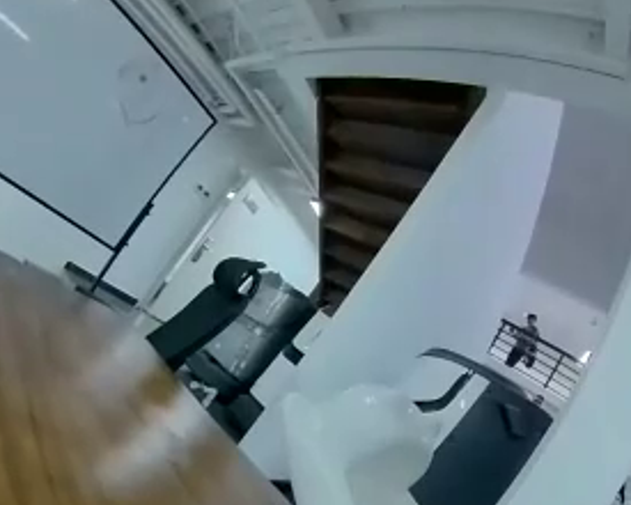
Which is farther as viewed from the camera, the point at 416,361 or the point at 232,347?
the point at 232,347

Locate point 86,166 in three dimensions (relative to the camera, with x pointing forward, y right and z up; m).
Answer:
(1.423, -1.021, 0.445)

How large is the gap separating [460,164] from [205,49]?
2535 millimetres

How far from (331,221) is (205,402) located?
1.967 metres

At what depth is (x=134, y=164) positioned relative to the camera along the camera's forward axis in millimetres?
1613

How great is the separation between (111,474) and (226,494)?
174mm

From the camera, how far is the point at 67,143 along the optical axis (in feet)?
4.357

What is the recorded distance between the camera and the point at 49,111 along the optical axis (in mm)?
1227

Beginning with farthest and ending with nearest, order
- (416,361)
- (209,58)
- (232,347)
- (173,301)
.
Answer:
(173,301), (209,58), (232,347), (416,361)

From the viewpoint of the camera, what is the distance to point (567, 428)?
2.178 feet

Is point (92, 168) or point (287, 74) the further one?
point (287, 74)

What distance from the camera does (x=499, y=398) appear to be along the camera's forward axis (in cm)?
113.3

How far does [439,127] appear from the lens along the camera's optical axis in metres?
2.327

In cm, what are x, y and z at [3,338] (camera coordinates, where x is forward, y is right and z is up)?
(34.0, -40.7, -8.8)

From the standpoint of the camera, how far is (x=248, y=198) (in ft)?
13.956

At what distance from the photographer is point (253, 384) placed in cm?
230.9

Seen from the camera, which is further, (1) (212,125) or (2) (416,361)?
(1) (212,125)

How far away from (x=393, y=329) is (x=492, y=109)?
1.205 metres

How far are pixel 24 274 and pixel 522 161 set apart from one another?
8.715 ft

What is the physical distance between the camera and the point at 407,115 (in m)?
2.416

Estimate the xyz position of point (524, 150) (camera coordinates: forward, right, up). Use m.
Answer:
(2.196, 1.359, 0.720)

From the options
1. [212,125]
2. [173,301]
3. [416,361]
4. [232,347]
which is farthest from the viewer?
[173,301]

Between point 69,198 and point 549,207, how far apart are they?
452.1cm
